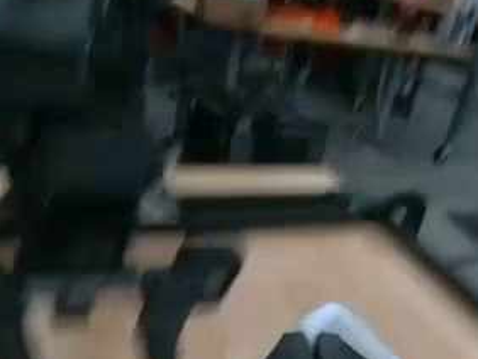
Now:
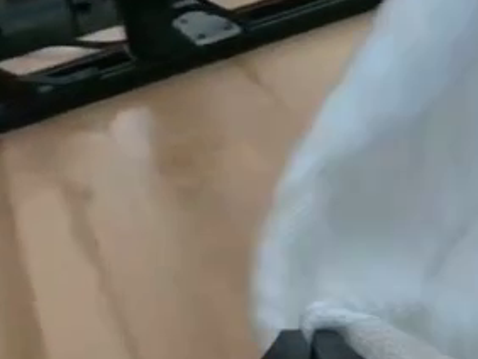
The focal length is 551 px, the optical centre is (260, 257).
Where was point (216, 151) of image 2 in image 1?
[125, 325]
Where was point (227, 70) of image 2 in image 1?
[161, 248]
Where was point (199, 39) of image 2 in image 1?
[145, 215]
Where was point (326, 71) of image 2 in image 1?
[240, 277]
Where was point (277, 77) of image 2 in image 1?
hidden
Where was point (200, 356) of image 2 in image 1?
out of view
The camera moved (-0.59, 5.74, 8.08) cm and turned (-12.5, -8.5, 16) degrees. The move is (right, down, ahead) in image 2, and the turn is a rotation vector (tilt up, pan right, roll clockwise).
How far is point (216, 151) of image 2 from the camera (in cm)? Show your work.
Same point in image 1: (125, 325)
Lens distortion: small
Corrected for the turn = (125, 325) rotated by (12.5, 8.5, -16) degrees = (216, 228)
Parallax in y = 228 - 151 = 77 px
Pixels from centre = 228 - 257 = -29 px
Depth = (focal length * move down - pixels from centre * move ahead) / parallax = (551 * 5.74 - (-29) * 8.08) / 77 = (3162.74 - (-234.32)) / 77 = 3397.06 / 77 = 44.1 cm
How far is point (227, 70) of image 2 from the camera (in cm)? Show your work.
Same point in image 1: (161, 248)
Lens distortion: small
Corrected for the turn = (161, 248) rotated by (12.5, 8.5, -16) degrees = (226, 145)
Parallax in y = 145 - 70 = 75 px
Pixels from centre = 145 - 257 = -112 px
Depth = (focal length * move down - pixels from centre * move ahead) / parallax = (551 * 5.74 - (-112) * 8.08) / 75 = (3162.74 - (-904.96)) / 75 = 4067.7 / 75 = 54.2 cm
